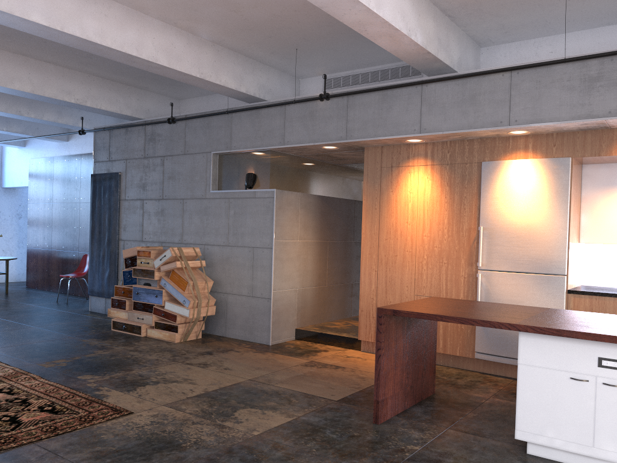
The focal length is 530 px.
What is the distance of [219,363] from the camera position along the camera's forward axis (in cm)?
625

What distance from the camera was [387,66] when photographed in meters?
7.51

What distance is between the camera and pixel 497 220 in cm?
601

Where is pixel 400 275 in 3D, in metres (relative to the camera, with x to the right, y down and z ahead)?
(0.88, 0.41, 6.75)

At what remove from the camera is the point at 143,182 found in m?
8.92

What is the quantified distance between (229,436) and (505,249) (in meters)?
3.60

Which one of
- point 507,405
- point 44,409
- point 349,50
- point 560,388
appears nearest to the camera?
point 560,388

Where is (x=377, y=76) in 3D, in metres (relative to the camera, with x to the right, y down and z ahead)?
(0.67, -2.44, 7.79)

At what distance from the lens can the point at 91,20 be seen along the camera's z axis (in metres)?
5.51

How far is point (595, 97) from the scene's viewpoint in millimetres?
5057

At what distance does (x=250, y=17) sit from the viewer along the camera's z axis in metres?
6.03

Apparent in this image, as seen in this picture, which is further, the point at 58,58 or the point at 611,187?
the point at 58,58

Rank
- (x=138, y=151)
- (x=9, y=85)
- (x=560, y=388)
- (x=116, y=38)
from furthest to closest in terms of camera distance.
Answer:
(x=138, y=151)
(x=9, y=85)
(x=116, y=38)
(x=560, y=388)

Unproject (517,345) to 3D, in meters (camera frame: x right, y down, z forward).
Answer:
(2.05, 1.12, 5.87)

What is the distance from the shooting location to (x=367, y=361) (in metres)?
6.58

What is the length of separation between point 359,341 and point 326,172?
9.55 feet

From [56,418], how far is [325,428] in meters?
2.14

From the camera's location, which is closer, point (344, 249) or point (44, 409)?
point (44, 409)

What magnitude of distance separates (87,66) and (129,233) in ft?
8.96

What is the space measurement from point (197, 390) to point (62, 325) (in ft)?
13.9

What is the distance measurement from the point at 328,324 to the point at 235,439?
428cm

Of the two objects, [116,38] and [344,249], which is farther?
[344,249]

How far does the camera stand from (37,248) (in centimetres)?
1284
